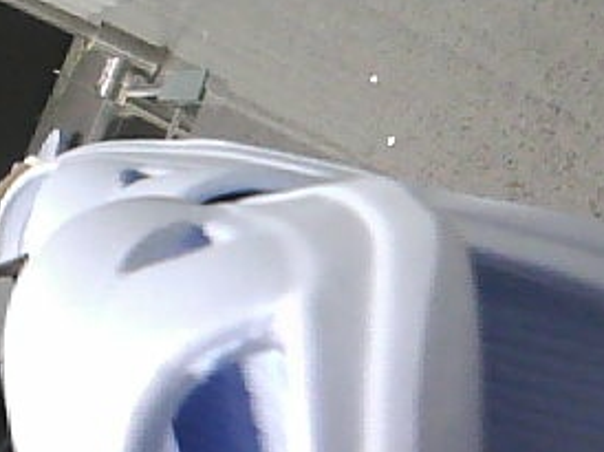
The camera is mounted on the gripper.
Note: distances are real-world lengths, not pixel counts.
Pixel 475,111 and pixel 203,62 sit about 64.8 cm from each other.
The nearer to the camera, of pixel 541,113 and pixel 151,245, is pixel 151,245.
The image puts pixel 583,71 at a depth of 52.7 cm.
A straight line from pixel 250,400 to pixel 583,71 would be 42.4 cm long.
